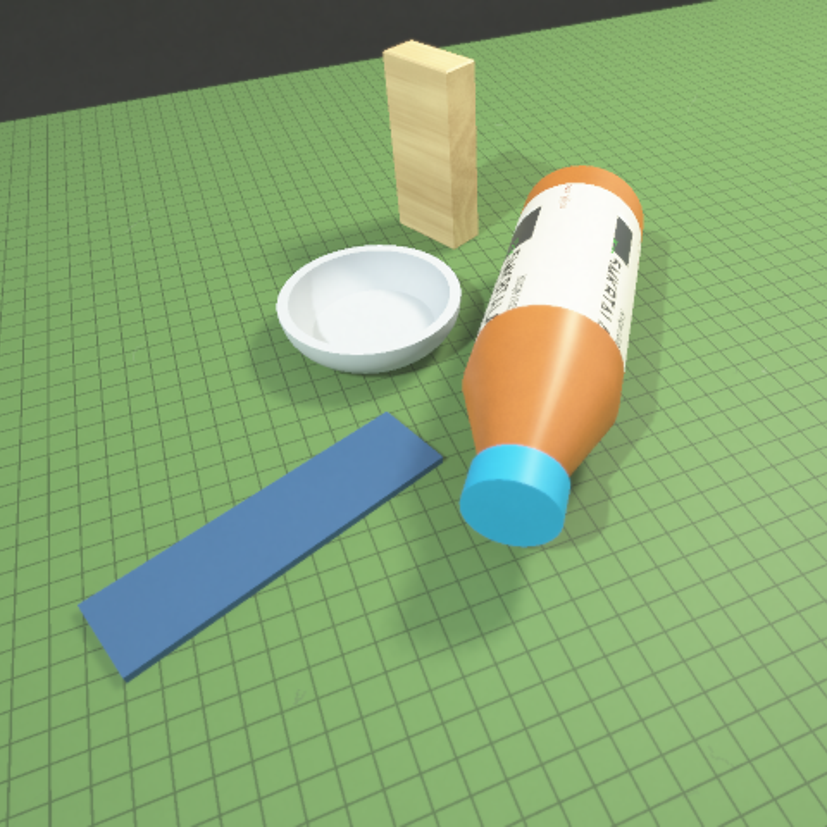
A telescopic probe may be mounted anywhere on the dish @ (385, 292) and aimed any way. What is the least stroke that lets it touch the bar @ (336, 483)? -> 18 millimetres
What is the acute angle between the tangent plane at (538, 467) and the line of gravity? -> 66 deg
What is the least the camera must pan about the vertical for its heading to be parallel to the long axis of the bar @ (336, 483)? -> 55 deg
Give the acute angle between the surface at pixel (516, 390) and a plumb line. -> 64 deg
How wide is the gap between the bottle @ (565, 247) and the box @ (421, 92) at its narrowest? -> 33 millimetres
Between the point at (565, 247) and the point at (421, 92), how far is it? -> 107 millimetres
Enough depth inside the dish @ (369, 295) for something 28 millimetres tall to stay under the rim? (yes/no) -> No
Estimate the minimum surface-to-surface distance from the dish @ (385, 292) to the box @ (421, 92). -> 31 millimetres
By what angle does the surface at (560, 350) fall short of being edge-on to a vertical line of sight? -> 64 deg
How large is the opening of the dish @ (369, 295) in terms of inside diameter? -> 65 millimetres
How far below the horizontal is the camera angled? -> 45 deg
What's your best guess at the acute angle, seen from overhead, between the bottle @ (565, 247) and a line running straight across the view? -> 74 deg
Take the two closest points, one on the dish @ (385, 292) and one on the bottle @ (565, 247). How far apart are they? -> 16 millimetres
